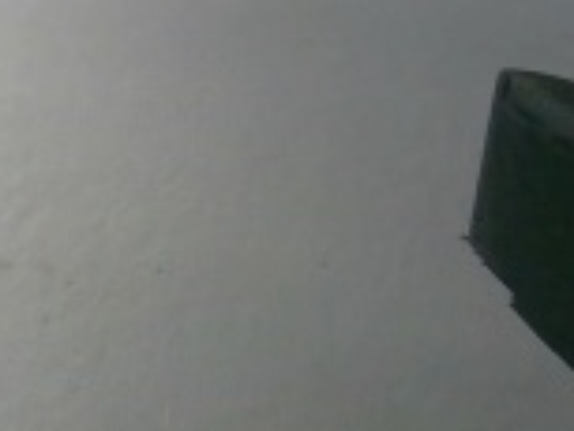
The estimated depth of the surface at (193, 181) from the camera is 14.9 centimeters.
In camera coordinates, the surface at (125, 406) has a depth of 13.0 centimeters.
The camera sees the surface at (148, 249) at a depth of 14.3 centimeters.
